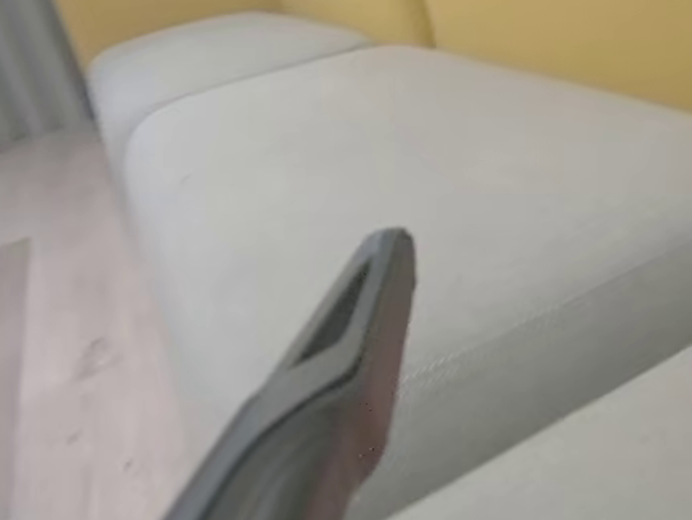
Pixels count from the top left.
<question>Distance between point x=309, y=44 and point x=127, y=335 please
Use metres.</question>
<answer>approx 0.70 m</answer>
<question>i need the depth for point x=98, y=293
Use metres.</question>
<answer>1.73 m or so.</answer>
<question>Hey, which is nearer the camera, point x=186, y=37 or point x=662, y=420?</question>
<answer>Looks like point x=662, y=420.</answer>
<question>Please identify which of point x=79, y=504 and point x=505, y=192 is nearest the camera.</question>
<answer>Looks like point x=505, y=192.</answer>
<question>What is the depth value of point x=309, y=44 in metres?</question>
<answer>About 1.74 m from the camera.</answer>
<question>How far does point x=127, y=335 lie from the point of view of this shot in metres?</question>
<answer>I'd estimate 1.52 m.</answer>
